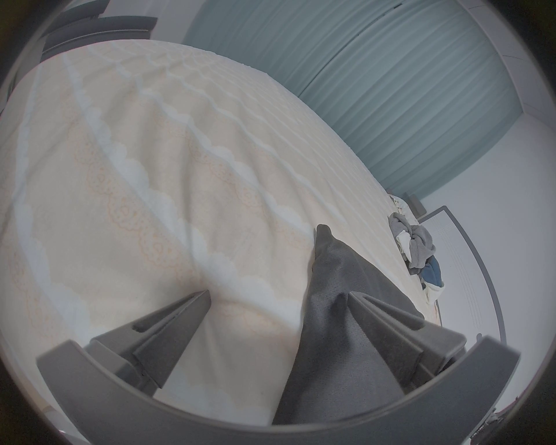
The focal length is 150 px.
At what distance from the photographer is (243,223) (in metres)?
0.11

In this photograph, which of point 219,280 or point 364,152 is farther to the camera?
point 364,152

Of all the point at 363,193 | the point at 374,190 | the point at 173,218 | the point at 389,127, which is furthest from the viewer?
the point at 389,127

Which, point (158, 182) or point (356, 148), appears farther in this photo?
point (356, 148)

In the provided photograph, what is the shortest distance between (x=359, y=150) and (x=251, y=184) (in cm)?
154.7

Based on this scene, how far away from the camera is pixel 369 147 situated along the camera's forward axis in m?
1.21

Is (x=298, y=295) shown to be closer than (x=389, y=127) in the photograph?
Yes

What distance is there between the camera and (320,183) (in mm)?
227

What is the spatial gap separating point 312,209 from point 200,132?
146mm

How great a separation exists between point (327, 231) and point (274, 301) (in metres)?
0.09

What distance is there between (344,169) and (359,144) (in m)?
1.18

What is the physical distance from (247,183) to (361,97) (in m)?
1.53

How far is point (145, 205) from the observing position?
68mm

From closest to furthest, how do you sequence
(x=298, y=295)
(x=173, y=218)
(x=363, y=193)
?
1. (x=173, y=218)
2. (x=298, y=295)
3. (x=363, y=193)

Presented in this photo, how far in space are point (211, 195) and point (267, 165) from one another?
0.08m

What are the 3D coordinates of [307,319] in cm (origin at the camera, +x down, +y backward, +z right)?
(6.7, -9.2, 2.1)

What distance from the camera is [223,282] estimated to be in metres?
0.08

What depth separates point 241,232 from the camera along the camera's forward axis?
0.330 ft

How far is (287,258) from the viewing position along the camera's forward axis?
114 mm

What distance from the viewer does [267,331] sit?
7.5 centimetres

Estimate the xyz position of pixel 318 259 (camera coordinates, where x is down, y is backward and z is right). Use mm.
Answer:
(31, -123, 34)

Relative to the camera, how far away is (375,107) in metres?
0.96

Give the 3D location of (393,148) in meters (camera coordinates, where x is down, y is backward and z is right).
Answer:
(-0.716, -1.121, 1.109)
